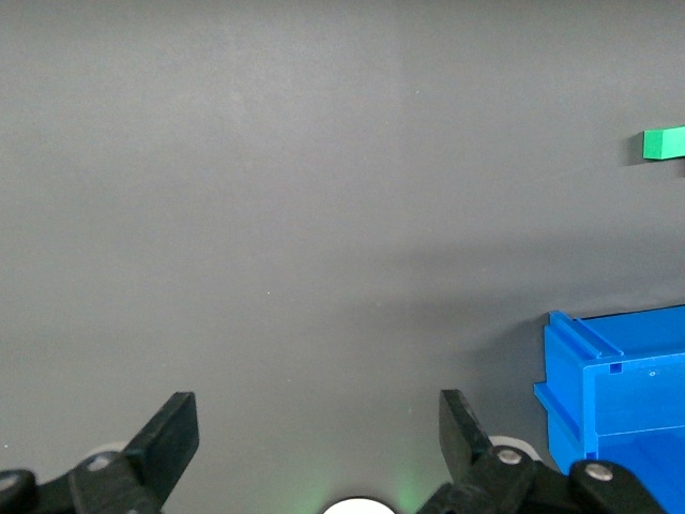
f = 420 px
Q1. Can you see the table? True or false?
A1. True.

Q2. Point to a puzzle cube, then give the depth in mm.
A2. No puzzle cube in view, so I can't say.

